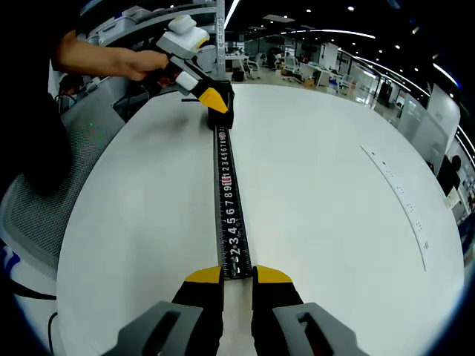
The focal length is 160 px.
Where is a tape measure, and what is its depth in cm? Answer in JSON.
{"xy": [236, 266], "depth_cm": 11.0}
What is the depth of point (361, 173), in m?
0.206
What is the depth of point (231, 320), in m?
0.095
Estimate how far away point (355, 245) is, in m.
0.133
